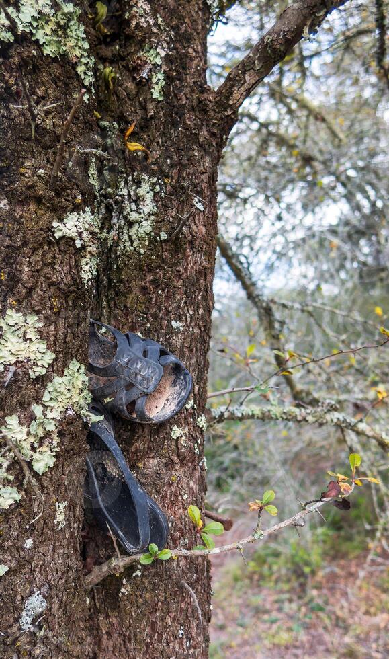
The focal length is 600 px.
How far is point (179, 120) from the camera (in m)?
0.72
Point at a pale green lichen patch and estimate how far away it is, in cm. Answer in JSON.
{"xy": [135, 214], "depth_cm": 70.4}
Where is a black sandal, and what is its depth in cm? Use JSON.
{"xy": [119, 491], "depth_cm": 68.6}
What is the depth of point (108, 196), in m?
0.70
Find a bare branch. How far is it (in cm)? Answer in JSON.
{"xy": [197, 553], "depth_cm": 63.4}
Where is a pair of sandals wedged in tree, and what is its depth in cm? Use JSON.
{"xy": [137, 401], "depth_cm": 65.8}
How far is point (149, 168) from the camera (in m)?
0.71
